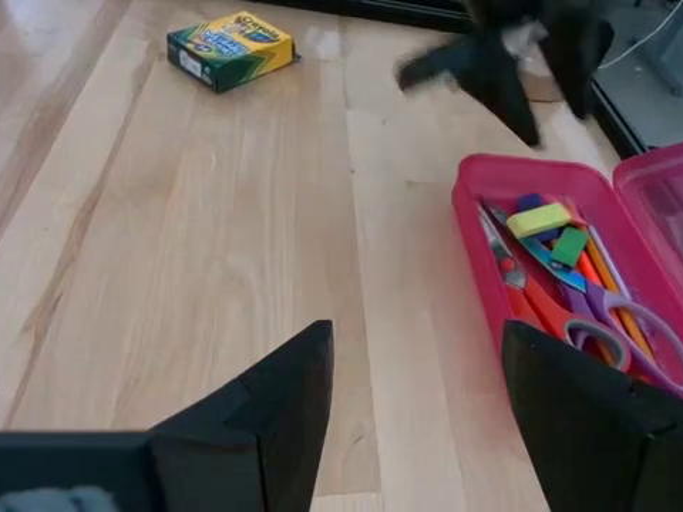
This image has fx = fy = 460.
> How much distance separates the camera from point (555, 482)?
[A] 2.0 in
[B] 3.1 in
B
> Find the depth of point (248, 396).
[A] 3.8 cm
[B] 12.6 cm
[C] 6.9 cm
C
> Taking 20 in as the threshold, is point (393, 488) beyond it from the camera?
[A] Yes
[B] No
B
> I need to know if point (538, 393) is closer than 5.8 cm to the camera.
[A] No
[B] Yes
A
